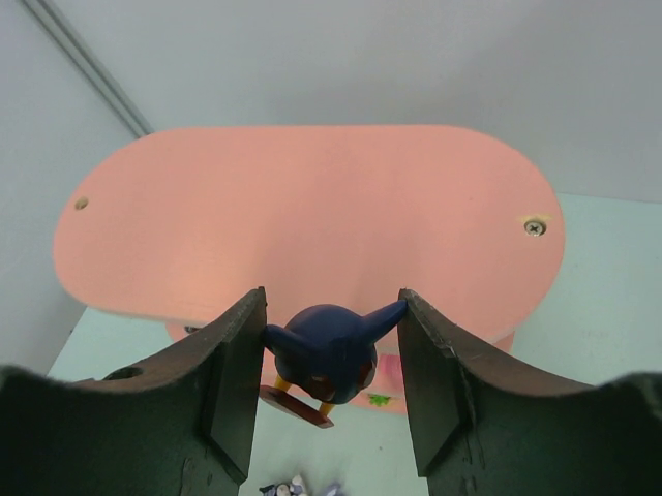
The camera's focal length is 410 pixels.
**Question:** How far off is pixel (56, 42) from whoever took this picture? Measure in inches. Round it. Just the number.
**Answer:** 26

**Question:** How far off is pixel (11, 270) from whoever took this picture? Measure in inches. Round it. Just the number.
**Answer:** 26

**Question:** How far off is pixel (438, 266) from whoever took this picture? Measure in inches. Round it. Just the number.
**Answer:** 10

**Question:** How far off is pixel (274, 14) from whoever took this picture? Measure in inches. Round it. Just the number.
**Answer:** 21

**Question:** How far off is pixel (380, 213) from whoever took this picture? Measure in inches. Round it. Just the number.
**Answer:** 11

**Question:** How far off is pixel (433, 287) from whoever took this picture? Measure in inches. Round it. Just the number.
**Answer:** 10

